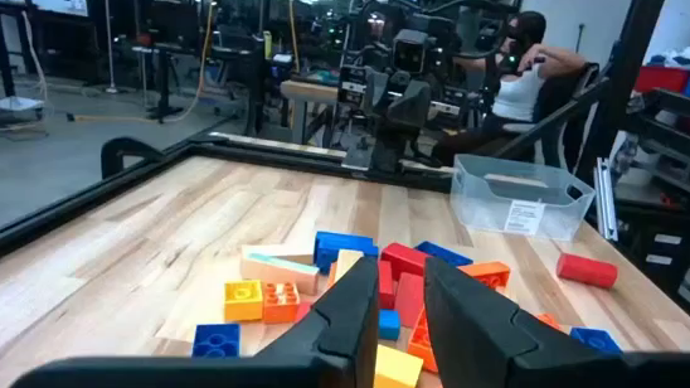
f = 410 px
Query: Estimate the sideways and vertical offset of the yellow cube at pixel (x=241, y=291) from the gripper's line of sight. I need it in millimetres.
Result: Left 109 millimetres, down 125 millimetres.
Query: Robot, is the small red block at pixel (x=588, y=271) under 770 millimetres from your finger tips? Reply YES or NO.
Result: YES.
Query: Tell me the along-axis distance from the gripper's tips to the yellow cube at pixel (x=241, y=291). I need it in millimetres.
Result: Roughly 194 millimetres.
